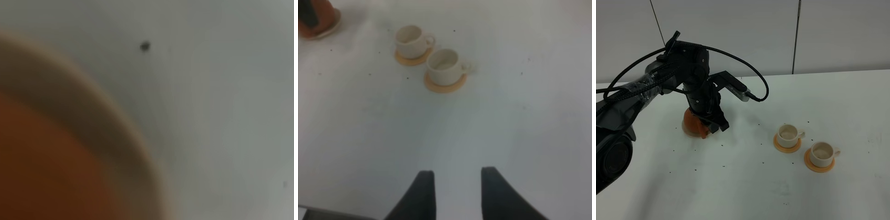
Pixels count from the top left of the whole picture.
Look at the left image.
> Estimate depth: the surface at [222, 49].
approximately 158mm
> From the camera's point of view, is the surface at [180, 179] more than 91mm away? Write 1 for yes and 0 for no.
1
> What is the distance between the camera and the surface at [195, 10]?
approximately 156mm
> From this vantage point, how far off is the surface at [276, 83]?
approximately 158mm
> Give me the range from the camera to the surface at [114, 2].
approximately 158mm
